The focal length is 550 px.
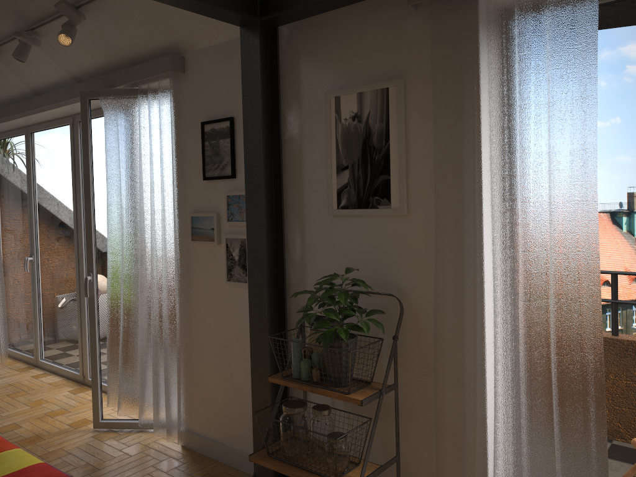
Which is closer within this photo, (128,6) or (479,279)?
(479,279)

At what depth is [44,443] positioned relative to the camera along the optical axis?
137 inches

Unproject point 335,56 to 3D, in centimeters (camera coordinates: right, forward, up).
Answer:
(8, 255, 73)

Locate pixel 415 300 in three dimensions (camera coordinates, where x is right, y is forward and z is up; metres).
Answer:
(0.41, 2.33, -0.36)

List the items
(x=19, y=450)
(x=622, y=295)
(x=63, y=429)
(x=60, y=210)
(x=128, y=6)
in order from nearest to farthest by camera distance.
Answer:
1. (x=622, y=295)
2. (x=128, y=6)
3. (x=19, y=450)
4. (x=63, y=429)
5. (x=60, y=210)

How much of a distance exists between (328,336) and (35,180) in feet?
13.2

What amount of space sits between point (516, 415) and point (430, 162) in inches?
40.5

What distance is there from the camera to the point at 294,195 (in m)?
2.75

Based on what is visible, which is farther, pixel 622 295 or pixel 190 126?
pixel 190 126

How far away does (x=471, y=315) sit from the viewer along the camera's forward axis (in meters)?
2.11

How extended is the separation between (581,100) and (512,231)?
1.69 ft

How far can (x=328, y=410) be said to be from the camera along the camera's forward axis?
7.30ft

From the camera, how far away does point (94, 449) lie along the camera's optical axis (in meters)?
3.37

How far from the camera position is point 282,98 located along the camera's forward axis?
9.10ft

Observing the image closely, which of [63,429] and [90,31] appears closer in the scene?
[90,31]

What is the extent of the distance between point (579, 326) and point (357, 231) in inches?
39.2

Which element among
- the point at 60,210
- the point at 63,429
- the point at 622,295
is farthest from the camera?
the point at 60,210

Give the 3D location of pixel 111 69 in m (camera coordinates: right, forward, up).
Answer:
(-1.38, 3.69, 0.98)

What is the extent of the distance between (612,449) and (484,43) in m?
1.61

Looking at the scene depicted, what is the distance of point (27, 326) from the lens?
5337 millimetres

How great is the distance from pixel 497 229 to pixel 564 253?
0.81 ft

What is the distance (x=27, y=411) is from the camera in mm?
4036

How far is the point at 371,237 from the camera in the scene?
2.47 m
